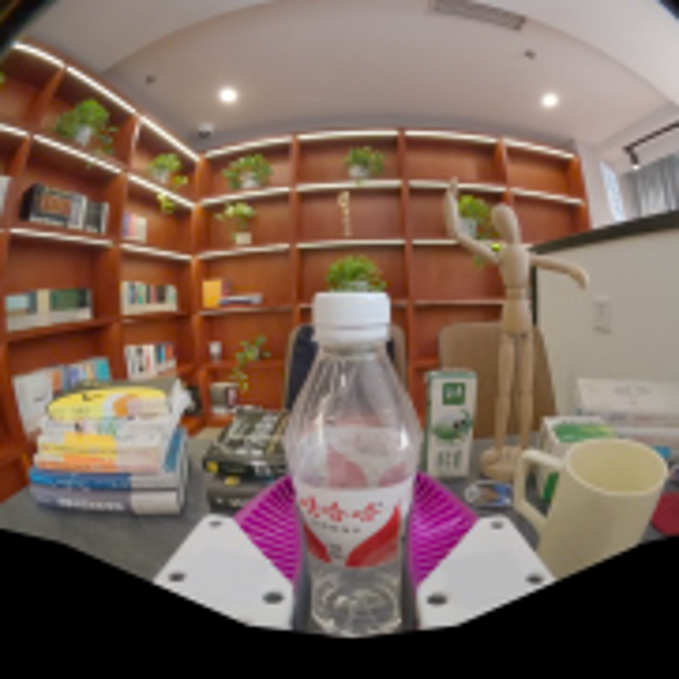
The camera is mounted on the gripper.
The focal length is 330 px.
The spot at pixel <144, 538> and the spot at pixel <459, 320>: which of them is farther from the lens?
I think the spot at pixel <459, 320>.
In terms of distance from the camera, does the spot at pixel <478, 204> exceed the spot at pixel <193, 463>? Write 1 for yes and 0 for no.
1
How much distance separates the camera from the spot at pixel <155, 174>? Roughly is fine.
1.9m, roughly.
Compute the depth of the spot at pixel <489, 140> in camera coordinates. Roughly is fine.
It's about 2.0m away.
